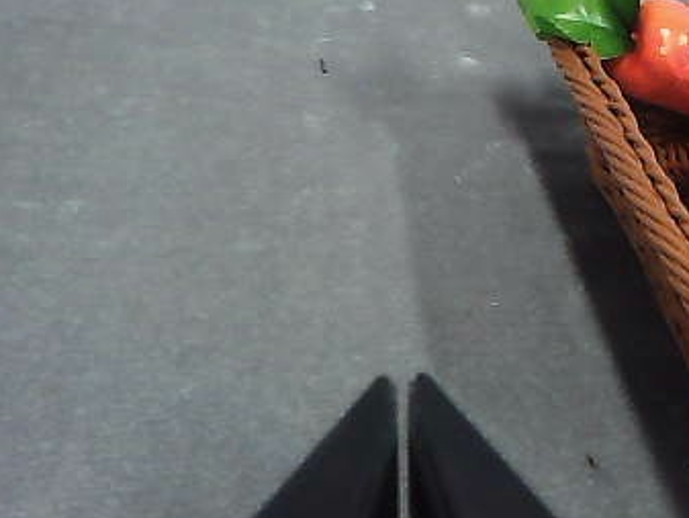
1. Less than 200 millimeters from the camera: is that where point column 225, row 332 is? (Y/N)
N
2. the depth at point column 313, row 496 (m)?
0.091 meters
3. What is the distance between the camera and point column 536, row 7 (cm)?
35.9 centimeters
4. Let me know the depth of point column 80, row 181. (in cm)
39.1 centimeters
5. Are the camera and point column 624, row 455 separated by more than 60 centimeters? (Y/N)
N
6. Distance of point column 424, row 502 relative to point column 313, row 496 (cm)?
1.8 centimeters
